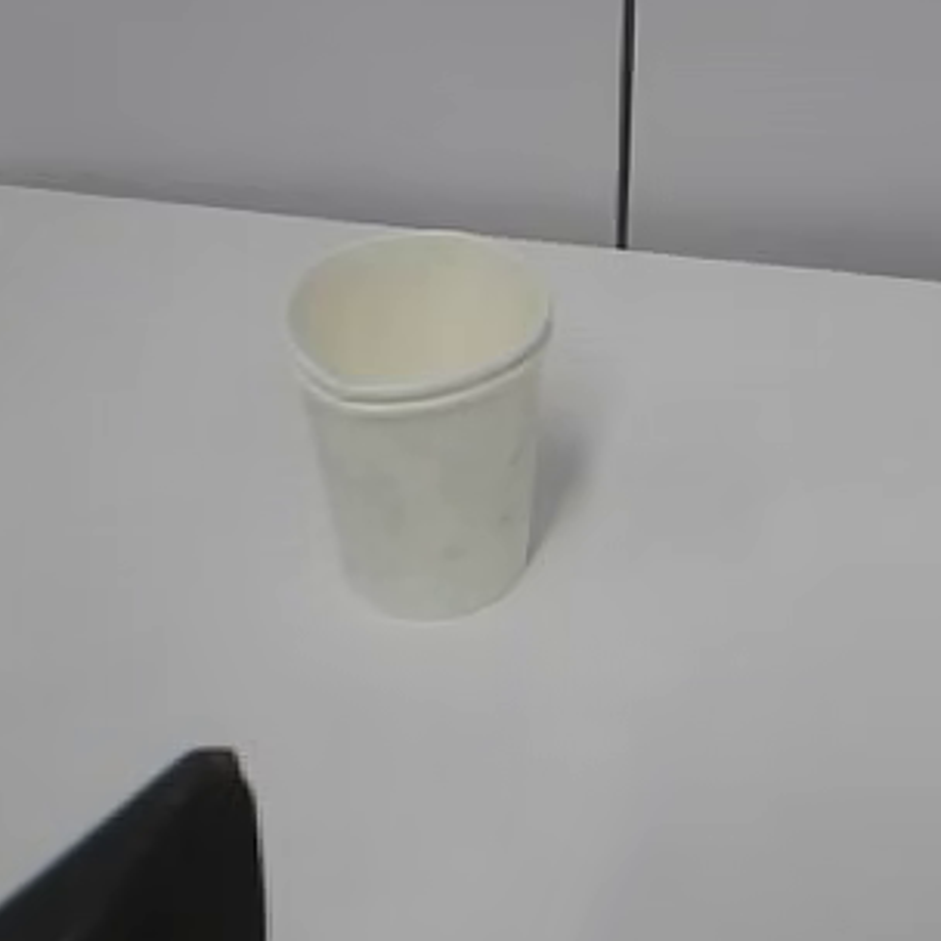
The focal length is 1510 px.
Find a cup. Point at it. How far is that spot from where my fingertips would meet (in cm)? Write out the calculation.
Where the fingertips would meet: pixel (660, 828), depth ≈ 12.1 cm
Cup: pixel (425, 428), depth ≈ 37.6 cm
Ahead = object depth - fingertip depth = 37.6 - 12.1 = 25.5 cm
Right of the fingertips ≈ -6.1 cm
Down from the fingertips ≈ -4.6 cm
Total distance = √(ahead² + right² + down²) = √(25.5² + (-6.1)² + (-4.6)²) = 26.6 cm
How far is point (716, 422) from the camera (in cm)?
50.8
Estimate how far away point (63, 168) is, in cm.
61.3
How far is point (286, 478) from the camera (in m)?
0.474
